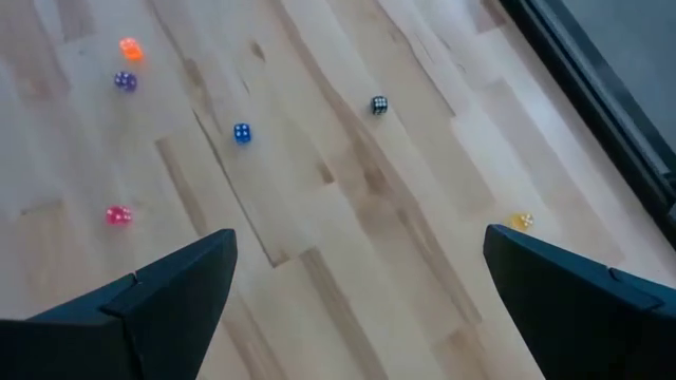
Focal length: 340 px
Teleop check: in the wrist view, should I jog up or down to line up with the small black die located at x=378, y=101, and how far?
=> 0.016m up.
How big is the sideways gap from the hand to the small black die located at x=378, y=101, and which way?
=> 0.030m to the right.
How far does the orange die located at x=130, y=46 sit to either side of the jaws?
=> 0.207m to the left.
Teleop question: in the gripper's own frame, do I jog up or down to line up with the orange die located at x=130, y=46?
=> Up.
